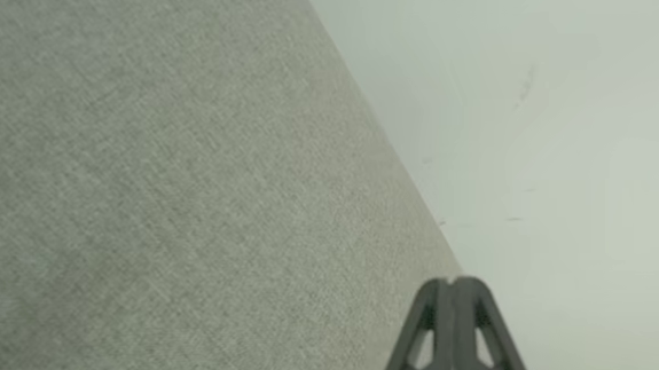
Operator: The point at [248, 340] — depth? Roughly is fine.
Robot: Somewhere near 19 cm.
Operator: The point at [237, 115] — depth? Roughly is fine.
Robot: Somewhere near 23 cm.
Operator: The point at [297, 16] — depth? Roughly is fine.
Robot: Somewhere near 32 cm.
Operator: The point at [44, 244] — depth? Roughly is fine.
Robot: Somewhere near 15 cm.
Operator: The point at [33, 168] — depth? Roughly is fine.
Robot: Somewhere near 16 cm.
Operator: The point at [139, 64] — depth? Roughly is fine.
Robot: Somewhere near 20 cm.
